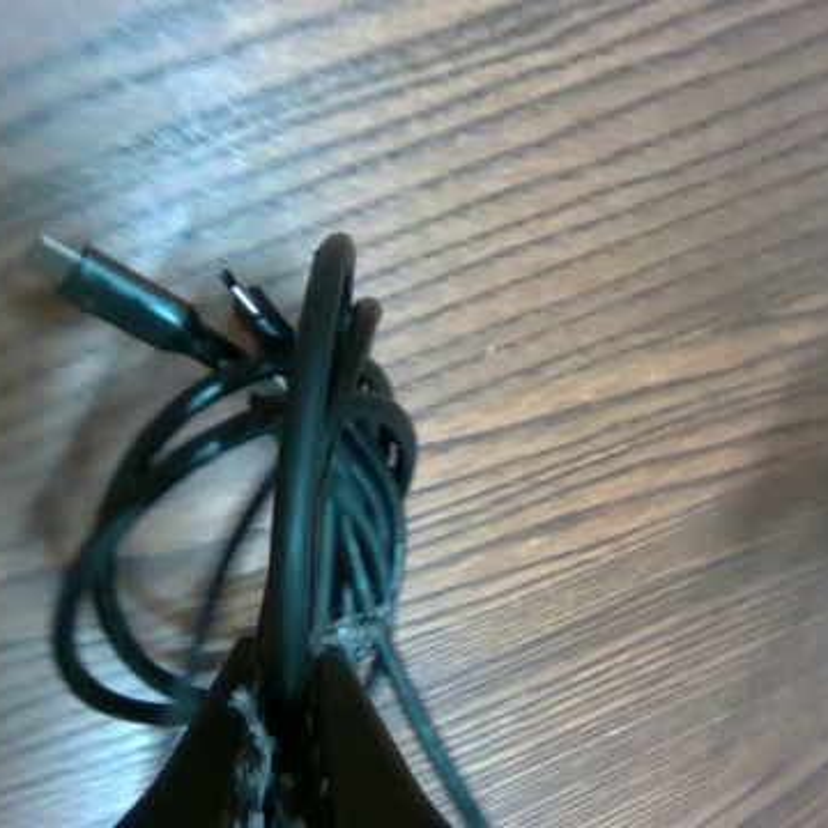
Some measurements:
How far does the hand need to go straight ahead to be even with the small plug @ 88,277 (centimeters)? Approximately 7.7 cm.
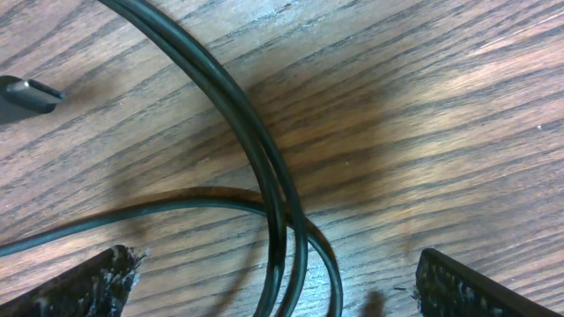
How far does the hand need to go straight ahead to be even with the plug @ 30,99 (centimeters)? Approximately 0.7 cm.
